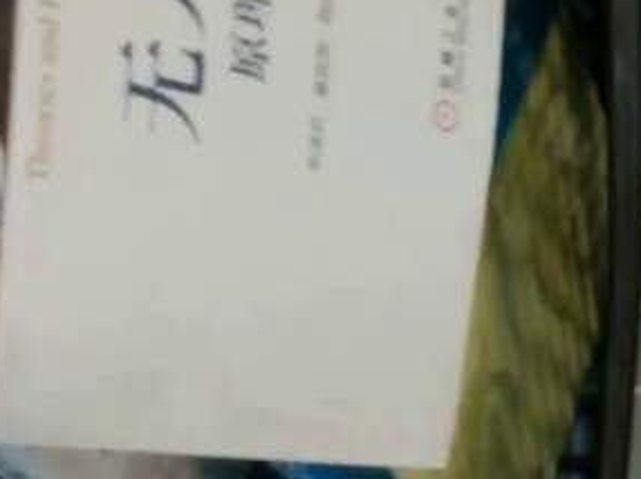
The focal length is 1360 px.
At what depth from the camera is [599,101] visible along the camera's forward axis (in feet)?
1.576

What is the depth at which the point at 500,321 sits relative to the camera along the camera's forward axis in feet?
1.324

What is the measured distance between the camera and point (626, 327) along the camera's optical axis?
1.379 feet

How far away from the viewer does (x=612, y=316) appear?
403mm

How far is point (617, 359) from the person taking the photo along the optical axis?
0.406m

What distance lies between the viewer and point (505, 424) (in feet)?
1.345

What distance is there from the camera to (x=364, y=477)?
0.334 m

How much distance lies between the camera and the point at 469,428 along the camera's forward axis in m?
0.381

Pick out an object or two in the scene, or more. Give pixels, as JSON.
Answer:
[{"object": "stand", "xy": [617, 471]}]

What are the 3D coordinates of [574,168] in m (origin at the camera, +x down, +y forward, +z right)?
(-0.024, 0.466, 0.087)

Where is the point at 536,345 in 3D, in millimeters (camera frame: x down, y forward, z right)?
(34, 436, 70)
